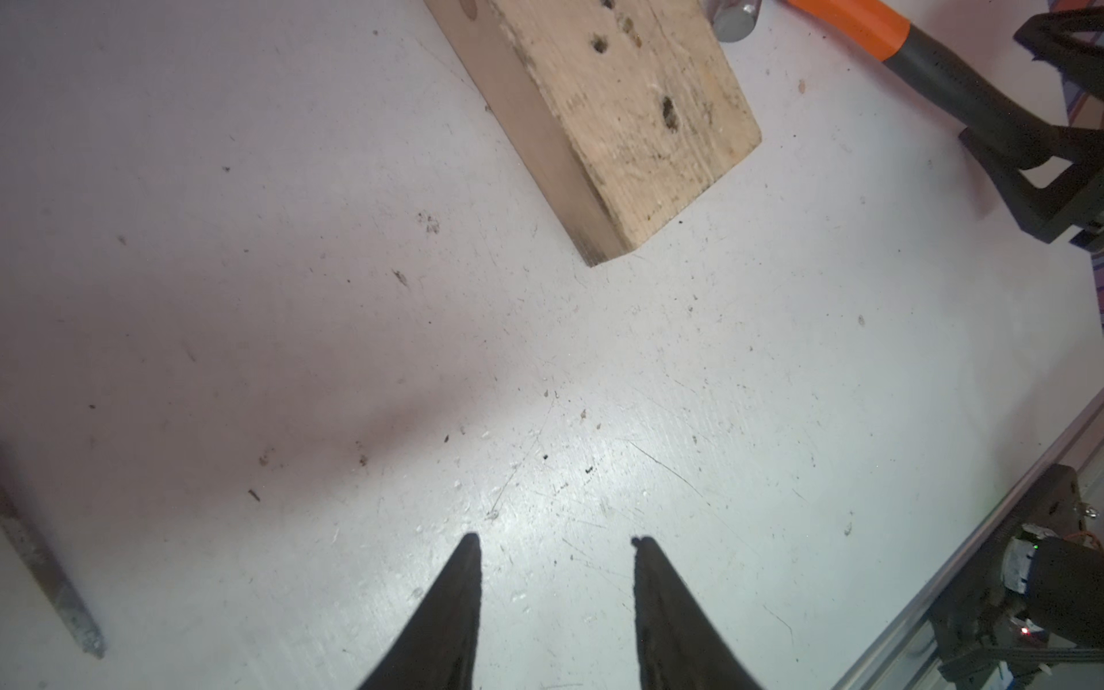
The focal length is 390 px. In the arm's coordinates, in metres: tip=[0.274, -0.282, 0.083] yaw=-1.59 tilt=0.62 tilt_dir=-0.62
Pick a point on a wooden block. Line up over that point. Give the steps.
Wooden block: pixel (607, 84)
Spot straight below the gripper: (491, 474)
Offset right in the picture ≈ 0.032 m
Offset up in the picture ≈ 0.136 m
Picture right, in the arm's axes = (cos(yaw), sin(yaw)) = (cos(-1.59), sin(-1.59)) = (-0.019, -1.000)
Picture up, in the arm's axes = (-sin(yaw), cos(yaw)) = (1.000, -0.019)
Move = offset right × picture right + offset up × picture up = 0.032 × (-0.019, -1.000) + 0.136 × (1.000, -0.019) = (0.135, -0.035) m
New position = tip + move = (0.274, -0.282) + (0.135, -0.035) = (0.409, -0.317) m
Length of the move = √(0.135² + (-0.035)²) = 0.139 m
Lined up already (within 0.02 m)? 0.139 ≥ 0.02, so no
